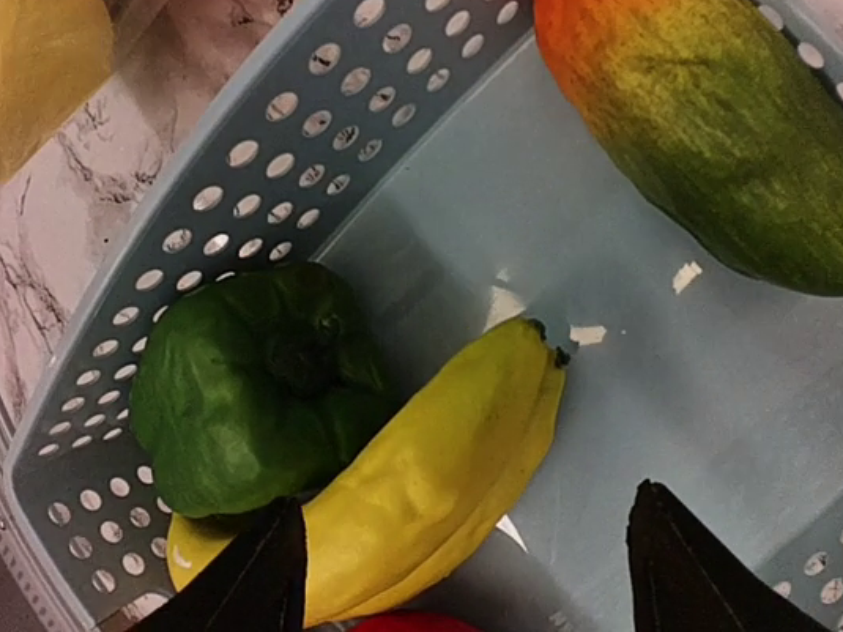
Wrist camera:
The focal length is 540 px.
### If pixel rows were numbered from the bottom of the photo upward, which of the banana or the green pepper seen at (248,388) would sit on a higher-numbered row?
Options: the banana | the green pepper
the green pepper

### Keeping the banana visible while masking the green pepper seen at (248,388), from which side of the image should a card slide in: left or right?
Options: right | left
left

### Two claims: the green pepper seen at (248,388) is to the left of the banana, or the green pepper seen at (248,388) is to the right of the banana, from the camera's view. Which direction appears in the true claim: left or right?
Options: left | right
left

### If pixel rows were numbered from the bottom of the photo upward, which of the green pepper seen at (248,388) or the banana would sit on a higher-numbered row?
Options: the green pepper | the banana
the green pepper

